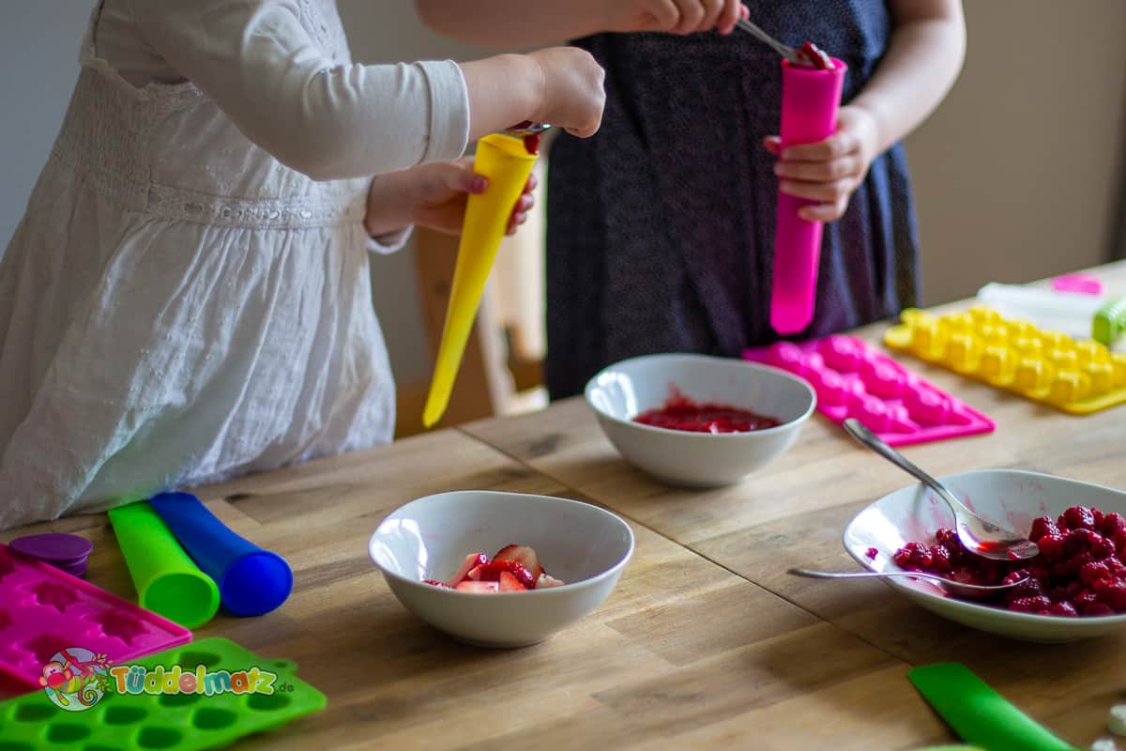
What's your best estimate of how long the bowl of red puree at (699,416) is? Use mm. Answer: About 142 millimetres.
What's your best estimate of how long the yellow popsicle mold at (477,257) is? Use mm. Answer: About 192 millimetres.
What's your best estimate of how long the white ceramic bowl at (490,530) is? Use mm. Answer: About 139 millimetres.
